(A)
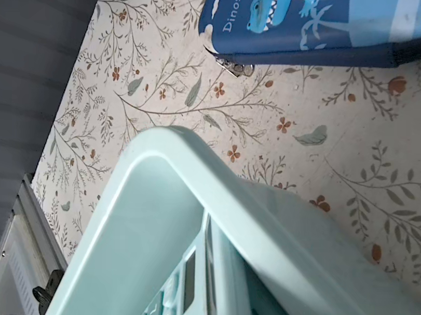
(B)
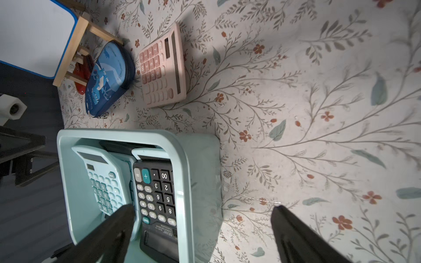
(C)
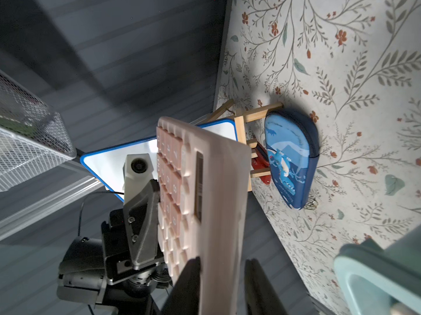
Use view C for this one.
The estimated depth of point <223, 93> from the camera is 55.4 cm.
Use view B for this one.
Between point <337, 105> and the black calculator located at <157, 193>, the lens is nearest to point <337, 105>.
